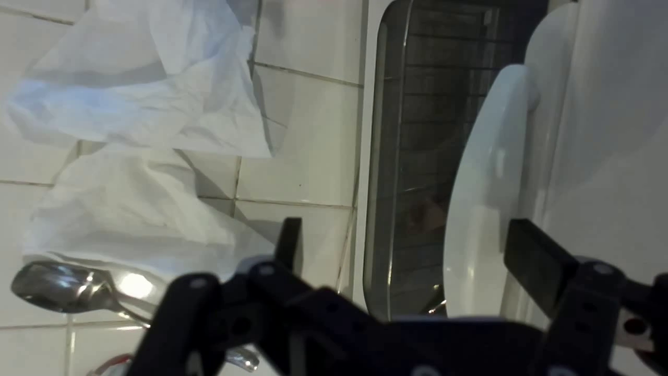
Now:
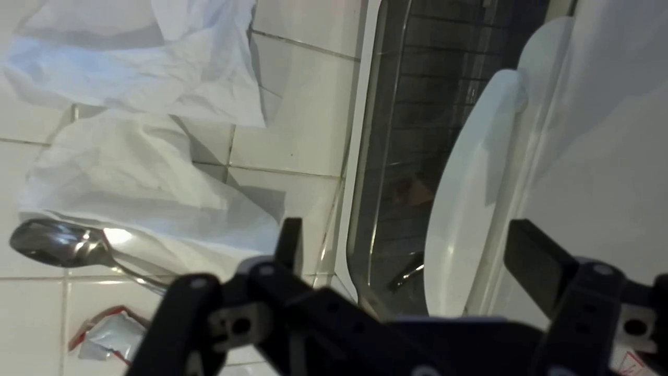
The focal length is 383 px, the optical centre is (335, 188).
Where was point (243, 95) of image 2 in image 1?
[246, 125]
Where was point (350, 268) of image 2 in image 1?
[369, 304]
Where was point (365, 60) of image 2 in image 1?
[368, 85]
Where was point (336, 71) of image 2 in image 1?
[341, 99]
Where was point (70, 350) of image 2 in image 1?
out of view
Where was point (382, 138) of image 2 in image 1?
[392, 160]
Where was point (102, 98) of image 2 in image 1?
[105, 134]
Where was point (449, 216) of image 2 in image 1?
[465, 225]
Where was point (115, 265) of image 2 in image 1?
[120, 309]
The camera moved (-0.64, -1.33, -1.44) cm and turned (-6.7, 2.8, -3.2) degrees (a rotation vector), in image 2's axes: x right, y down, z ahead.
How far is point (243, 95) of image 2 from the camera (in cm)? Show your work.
Same point in image 1: (246, 125)
Lens distortion: small
Without the rotation = (246, 125) rotated by (6.7, -2.8, 3.2) degrees = (228, 71)
Disparity in y = 71 - 95 = -24 px
Pixels from centre = 71 - 188 = -117 px
Depth = (focal length * move down - pixels from centre * move ahead) / disparity = (383 * (-1.33) - (-117) * (-1.44)) / (-24) = (-509.39 - 168.48) / (-24) = -677.87 / (-24) = 28.2 cm
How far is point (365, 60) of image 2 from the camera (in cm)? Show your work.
Same point in image 1: (368, 85)
Lens distortion: small
Without the rotation = (368, 85) rotated by (6.7, -2.8, 3.2) degrees = (357, 37)
Disparity in y = 37 - 60 = -23 px
Pixels from centre = 37 - 188 = -151 px
Depth = (focal length * move down - pixels from centre * move ahead) / disparity = (383 * (-1.33) - (-151) * (-1.44)) / (-23) = (-509.39 - 217.44) / (-23) = -726.83 / (-23) = 31.6 cm
